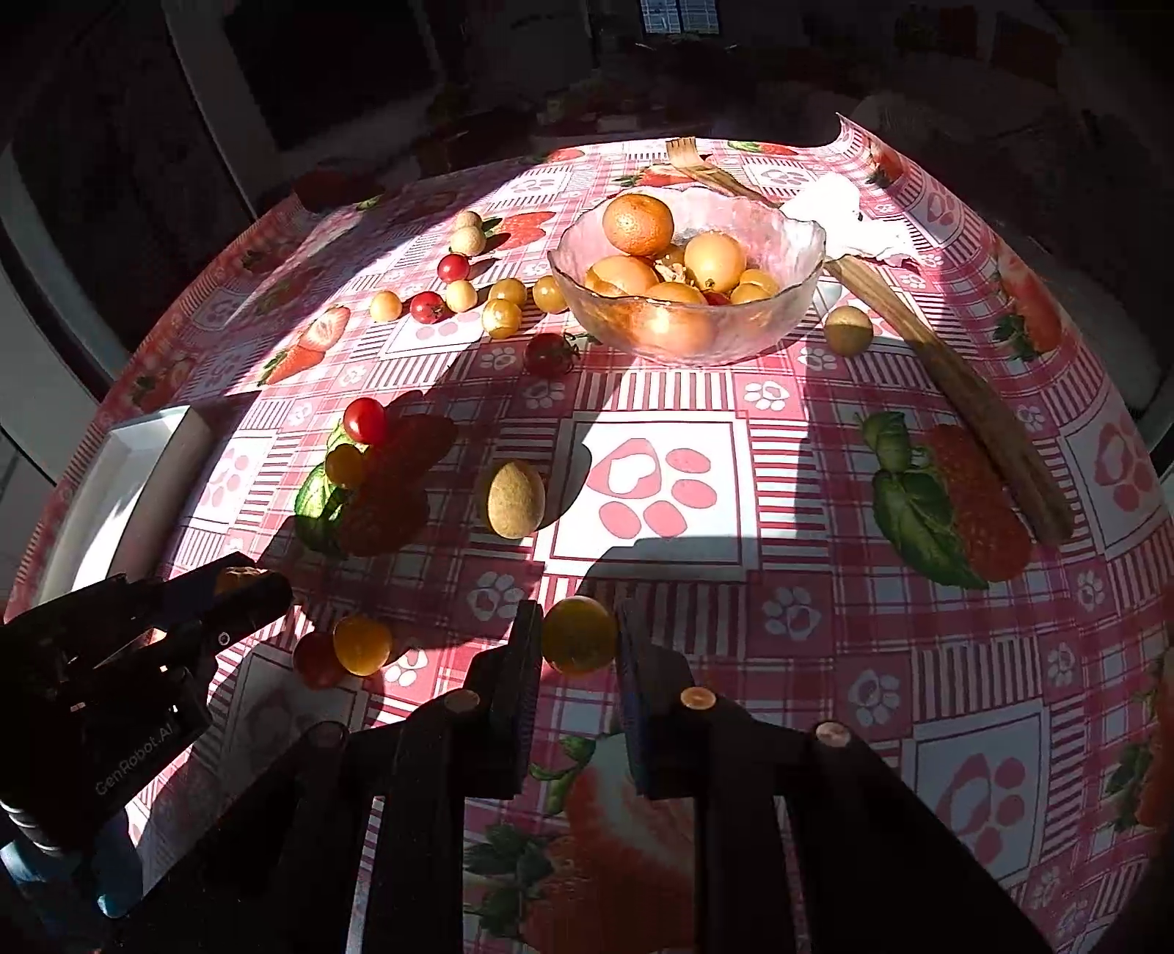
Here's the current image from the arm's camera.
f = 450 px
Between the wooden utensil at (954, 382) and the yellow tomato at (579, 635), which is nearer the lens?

yellow tomato

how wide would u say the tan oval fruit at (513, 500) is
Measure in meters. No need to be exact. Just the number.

0.02

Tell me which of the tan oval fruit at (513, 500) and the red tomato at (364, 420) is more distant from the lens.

red tomato

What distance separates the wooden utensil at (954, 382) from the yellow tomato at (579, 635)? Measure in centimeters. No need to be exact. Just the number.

21

